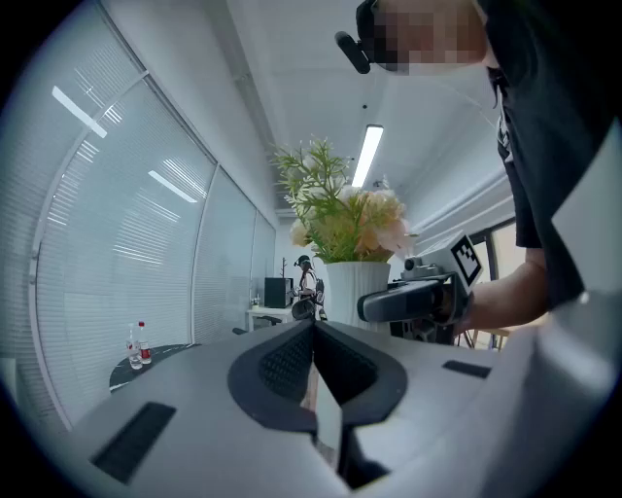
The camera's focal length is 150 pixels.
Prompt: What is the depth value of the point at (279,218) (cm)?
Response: Approximately 359.1 centimetres.

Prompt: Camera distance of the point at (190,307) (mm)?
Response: Close to 978 millimetres.

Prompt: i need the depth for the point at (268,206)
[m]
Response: Depth: 2.847 metres.

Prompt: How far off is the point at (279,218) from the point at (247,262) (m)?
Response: 1.839 metres

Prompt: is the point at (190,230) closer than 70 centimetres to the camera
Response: No.

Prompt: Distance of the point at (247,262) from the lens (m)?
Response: 2.024 metres or so.

